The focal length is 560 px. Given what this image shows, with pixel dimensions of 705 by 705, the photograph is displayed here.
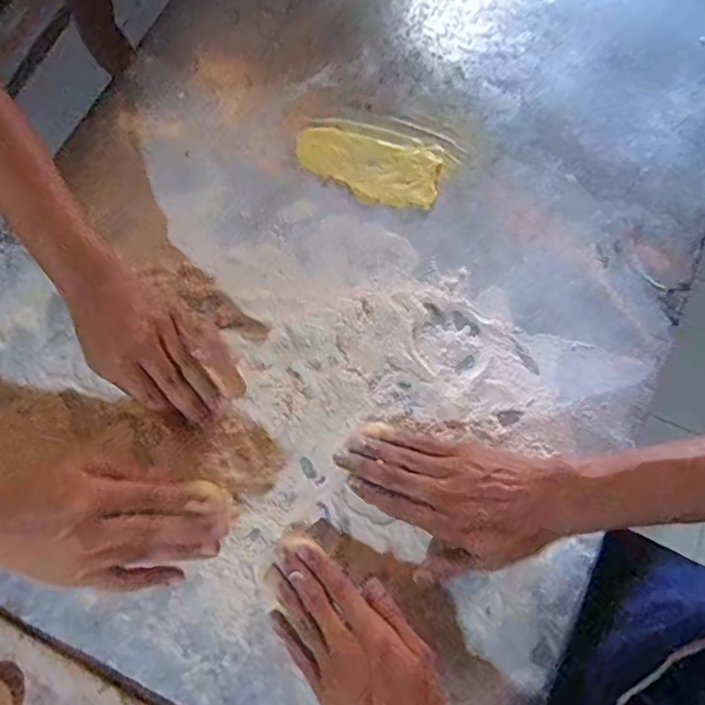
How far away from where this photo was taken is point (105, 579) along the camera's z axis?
399 mm

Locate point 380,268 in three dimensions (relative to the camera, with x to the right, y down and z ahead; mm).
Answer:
(26, -82, 543)

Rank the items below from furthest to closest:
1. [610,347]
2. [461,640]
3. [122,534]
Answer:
[610,347]
[461,640]
[122,534]

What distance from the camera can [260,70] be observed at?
60.1 cm

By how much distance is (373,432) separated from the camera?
0.491m

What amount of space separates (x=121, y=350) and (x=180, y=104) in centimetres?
30.3

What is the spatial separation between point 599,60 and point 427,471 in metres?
0.479

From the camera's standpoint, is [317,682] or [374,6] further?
[374,6]

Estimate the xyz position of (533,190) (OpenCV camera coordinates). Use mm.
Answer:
(176, -160, 555)

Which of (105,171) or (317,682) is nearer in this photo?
(317,682)

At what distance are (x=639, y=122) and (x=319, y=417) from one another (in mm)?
448

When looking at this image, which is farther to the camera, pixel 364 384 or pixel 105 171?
pixel 105 171

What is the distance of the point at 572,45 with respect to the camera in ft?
2.002

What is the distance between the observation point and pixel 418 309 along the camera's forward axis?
20.97 inches

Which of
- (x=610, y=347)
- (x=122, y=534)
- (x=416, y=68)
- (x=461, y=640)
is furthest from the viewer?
(x=416, y=68)

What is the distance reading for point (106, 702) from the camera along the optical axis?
445mm

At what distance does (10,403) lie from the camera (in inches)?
19.93

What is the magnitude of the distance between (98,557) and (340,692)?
0.643 feet

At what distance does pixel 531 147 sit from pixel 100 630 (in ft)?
1.929

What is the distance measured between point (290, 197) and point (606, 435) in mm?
368

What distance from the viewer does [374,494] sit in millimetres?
476

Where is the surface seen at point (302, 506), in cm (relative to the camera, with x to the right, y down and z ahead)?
(-4.4, 13.0, 49.0)

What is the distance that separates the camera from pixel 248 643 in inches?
18.41
